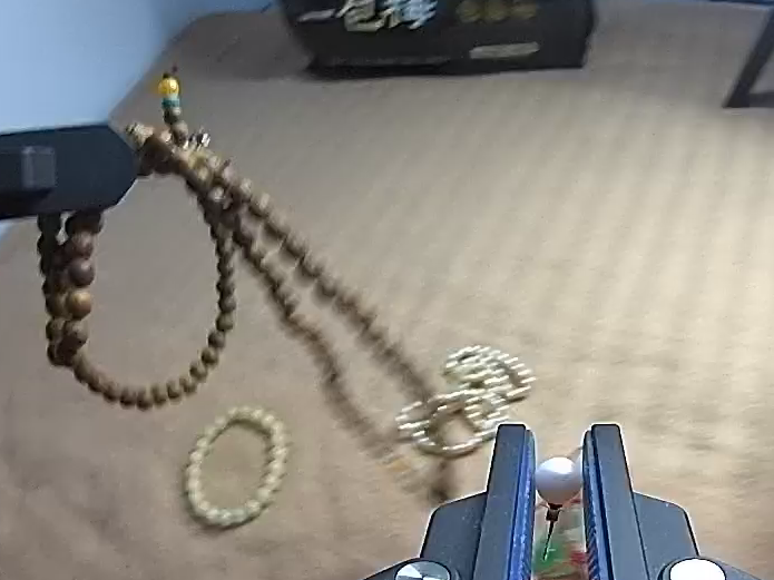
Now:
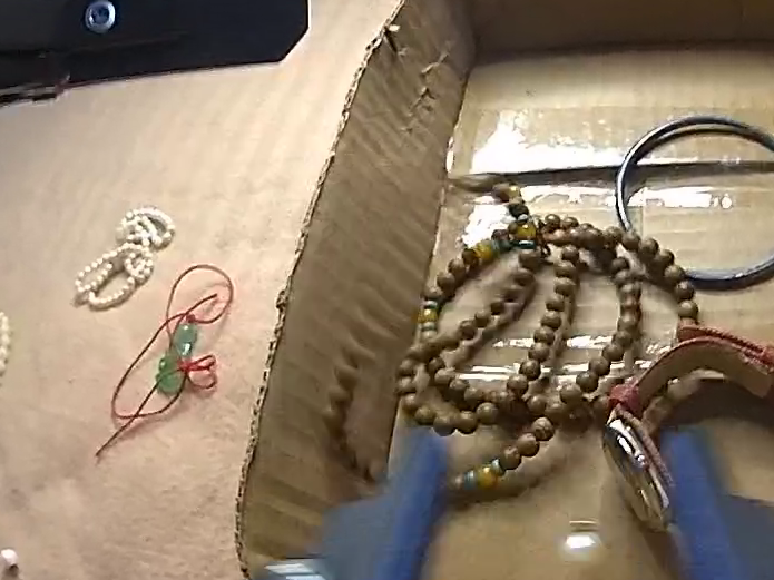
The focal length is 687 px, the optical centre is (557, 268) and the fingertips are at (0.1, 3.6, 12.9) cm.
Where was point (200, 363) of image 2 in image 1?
[592, 552]
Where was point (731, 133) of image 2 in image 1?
out of view
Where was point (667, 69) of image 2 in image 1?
out of view
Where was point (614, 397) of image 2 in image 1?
out of view
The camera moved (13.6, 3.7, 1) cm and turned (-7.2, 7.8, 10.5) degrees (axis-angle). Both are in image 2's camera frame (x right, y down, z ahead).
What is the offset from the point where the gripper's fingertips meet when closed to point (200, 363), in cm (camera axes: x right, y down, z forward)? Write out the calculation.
In image 1: (592, 552)
Lens distortion: too large to triangulate
Depth by eye ~ 24.3 cm
Right of the camera ~ -14.1 cm
Down from the camera ~ 3.7 cm
Offset = (right, down, depth) - fingertips = (-14.1, 3.7, 24.3) - (0.1, 3.6, 12.9) = (-14.2, 0.1, 11.4) cm
Between the fingers? no
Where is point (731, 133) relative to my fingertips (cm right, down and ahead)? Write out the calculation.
In image 1: out of view, so can't triangulate
Depth by eye ~ 25.3 cm
Right of the camera ~ 6.6 cm
Down from the camera ~ -5.2 cm
Offset = (right, down, depth) - fingertips = (6.6, -5.2, 25.3) - (0.1, 3.6, 12.9) = (6.5, -8.8, 12.4) cm
Between the fingers? no
